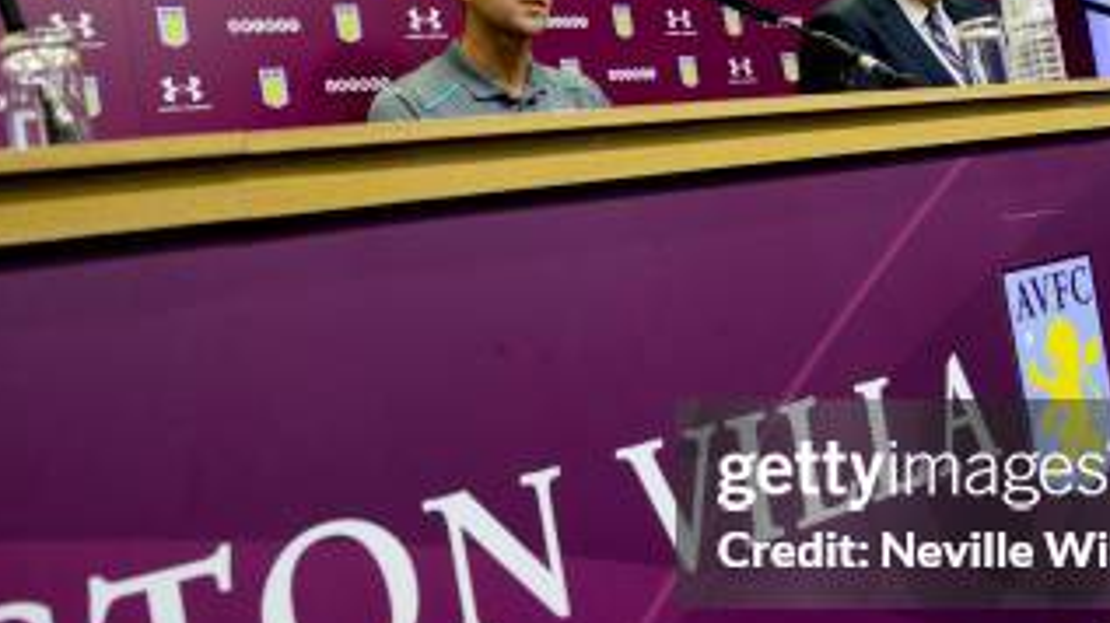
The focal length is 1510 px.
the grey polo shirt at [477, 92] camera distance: 2.95 m.
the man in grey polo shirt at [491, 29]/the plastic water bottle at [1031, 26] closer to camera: The plastic water bottle.
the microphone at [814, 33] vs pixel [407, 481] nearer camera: Pixel [407, 481].
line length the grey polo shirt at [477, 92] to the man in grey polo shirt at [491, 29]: 0.14 m.
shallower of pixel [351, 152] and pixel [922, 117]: Pixel [351, 152].
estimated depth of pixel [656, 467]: 1.50 m.
